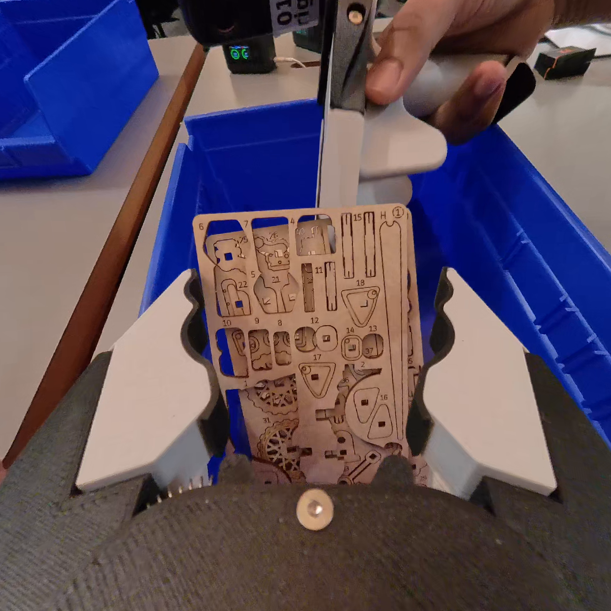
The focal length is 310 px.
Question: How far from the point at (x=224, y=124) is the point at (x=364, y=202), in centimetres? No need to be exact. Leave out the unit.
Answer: 14

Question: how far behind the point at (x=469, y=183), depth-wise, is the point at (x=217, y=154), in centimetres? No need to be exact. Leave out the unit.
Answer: 4

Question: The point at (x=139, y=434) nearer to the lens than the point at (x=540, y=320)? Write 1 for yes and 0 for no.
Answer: 1

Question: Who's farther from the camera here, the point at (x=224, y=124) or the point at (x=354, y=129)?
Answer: point at (x=224, y=124)

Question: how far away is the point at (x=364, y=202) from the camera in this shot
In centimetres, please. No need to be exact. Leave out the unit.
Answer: 18

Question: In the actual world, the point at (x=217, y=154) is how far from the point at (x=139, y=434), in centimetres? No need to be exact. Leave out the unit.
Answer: 25

